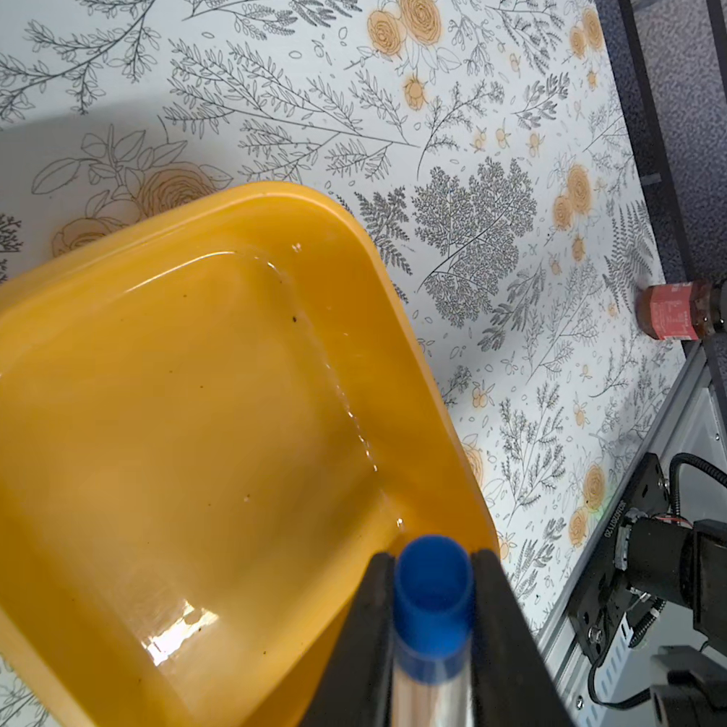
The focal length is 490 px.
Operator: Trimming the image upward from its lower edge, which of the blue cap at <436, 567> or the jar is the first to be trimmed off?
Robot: The blue cap.
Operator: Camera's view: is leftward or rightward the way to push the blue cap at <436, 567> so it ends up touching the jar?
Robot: Rightward.
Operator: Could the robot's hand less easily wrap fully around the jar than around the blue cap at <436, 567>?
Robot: Yes.
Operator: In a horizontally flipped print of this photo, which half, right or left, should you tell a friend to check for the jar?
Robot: Left.
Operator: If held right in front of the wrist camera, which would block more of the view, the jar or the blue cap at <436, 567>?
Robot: The jar.
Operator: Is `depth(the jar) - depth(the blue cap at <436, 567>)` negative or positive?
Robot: Positive.
